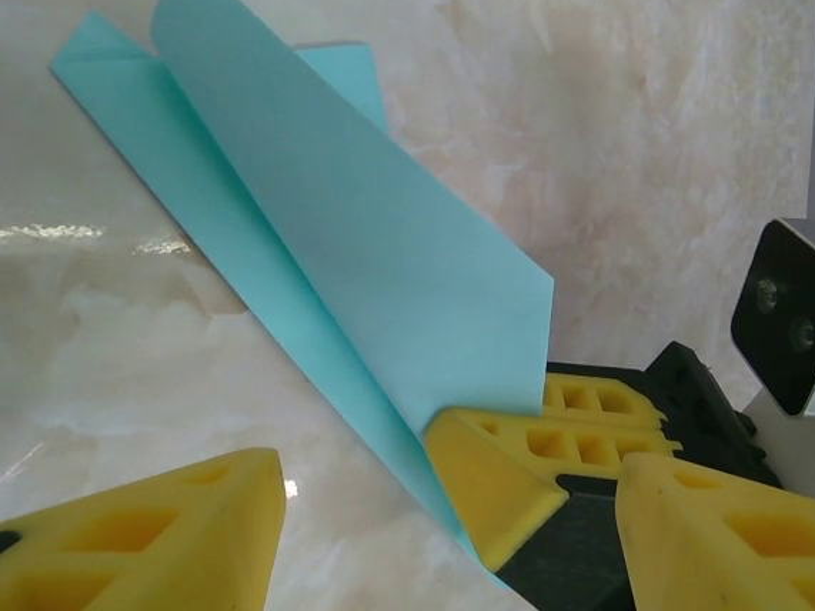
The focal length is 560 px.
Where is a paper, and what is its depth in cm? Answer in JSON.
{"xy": [430, 310], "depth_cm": 13.4}
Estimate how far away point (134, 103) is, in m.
0.116
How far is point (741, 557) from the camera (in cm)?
6.0
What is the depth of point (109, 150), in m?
0.114
